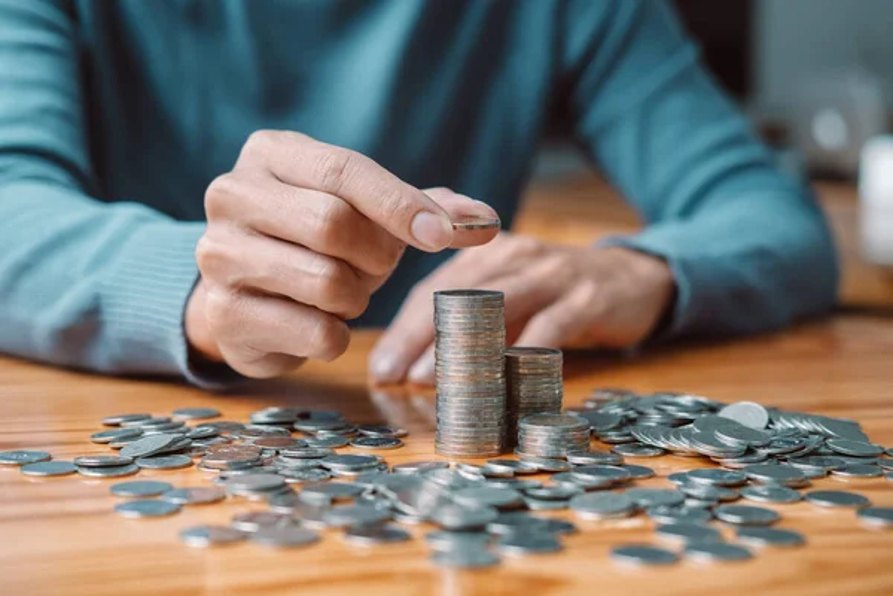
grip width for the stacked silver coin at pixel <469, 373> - 26 millimeters
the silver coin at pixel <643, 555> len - 21 millimeters
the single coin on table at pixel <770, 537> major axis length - 23 millimeters
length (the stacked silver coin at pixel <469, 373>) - 65 millimeters
